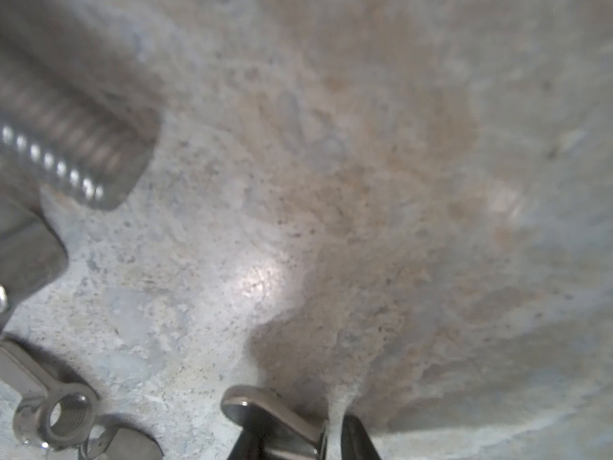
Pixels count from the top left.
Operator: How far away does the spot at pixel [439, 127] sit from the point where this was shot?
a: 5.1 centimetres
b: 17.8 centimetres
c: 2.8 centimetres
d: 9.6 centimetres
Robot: a: 5.1 centimetres
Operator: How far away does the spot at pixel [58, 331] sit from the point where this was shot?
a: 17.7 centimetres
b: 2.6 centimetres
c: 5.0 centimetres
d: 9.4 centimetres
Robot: d: 9.4 centimetres
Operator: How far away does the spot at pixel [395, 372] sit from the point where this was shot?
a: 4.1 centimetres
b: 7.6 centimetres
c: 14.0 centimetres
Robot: b: 7.6 centimetres
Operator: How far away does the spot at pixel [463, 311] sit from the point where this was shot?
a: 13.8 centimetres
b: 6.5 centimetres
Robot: b: 6.5 centimetres
